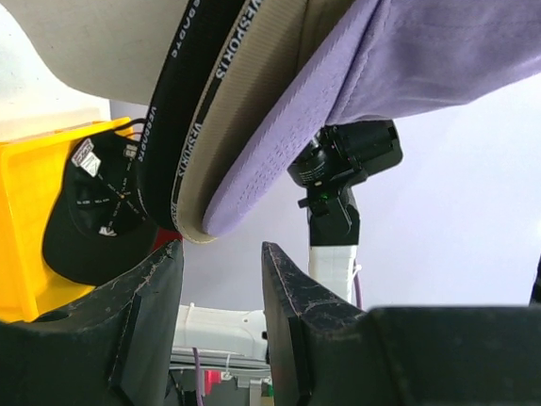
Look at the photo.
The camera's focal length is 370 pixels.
Question: Compute the lateral displacement of the tan hat at pixel (300, 10) from the center of the fingertips.
A. right 0.022 metres B. left 0.022 metres
Answer: A

